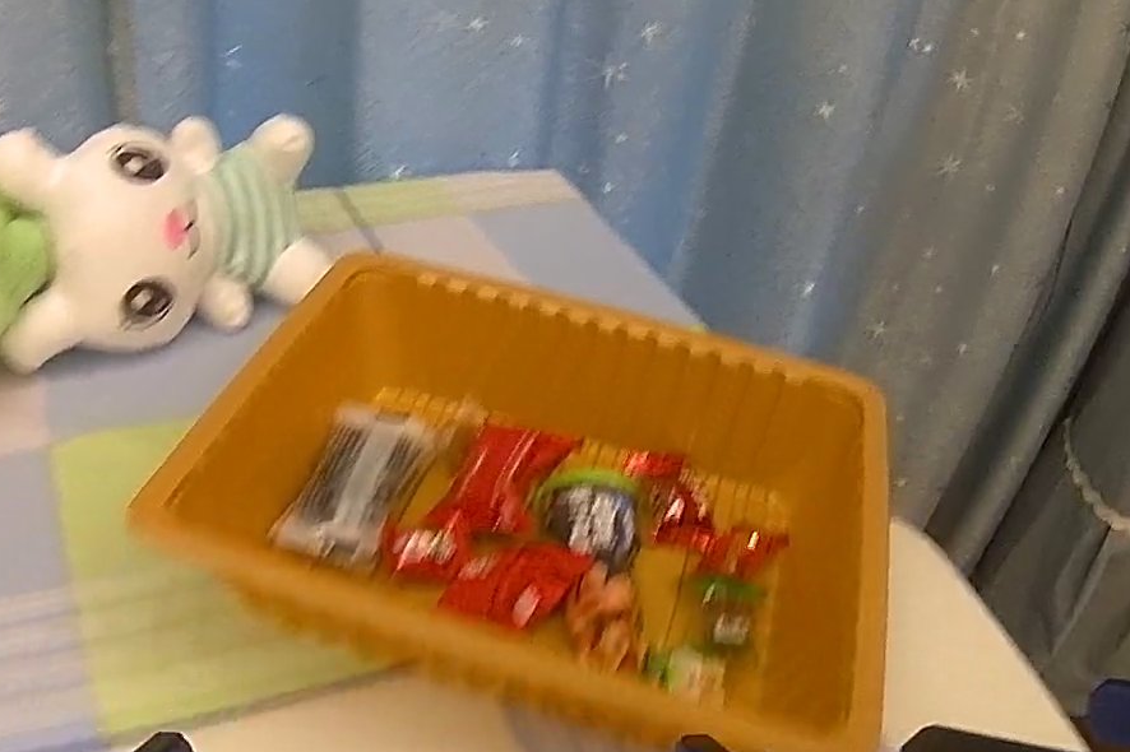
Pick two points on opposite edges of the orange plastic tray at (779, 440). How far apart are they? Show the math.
Real size ~ 27.3 cm
Edge pixels: (212, 405), (885, 595)
Size in pixels = sqrt((885 - 212)**2 + (595 - 405)**2) = 699 px
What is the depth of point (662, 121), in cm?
84.4
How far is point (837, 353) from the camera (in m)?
1.225
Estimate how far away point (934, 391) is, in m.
1.213
